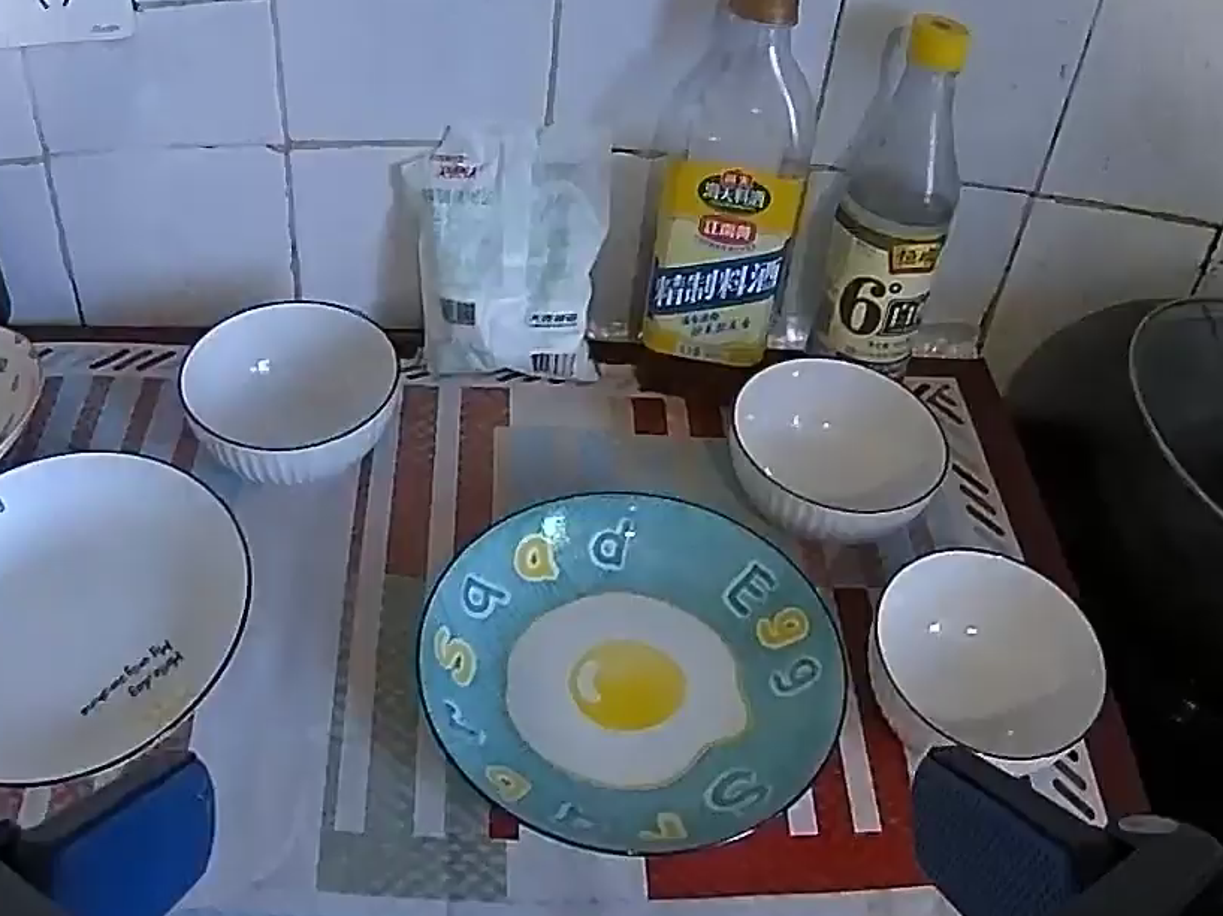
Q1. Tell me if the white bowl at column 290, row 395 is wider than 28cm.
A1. no

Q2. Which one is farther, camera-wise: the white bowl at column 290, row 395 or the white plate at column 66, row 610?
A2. the white bowl

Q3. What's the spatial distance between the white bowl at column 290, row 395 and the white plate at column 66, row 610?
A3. 17.5cm

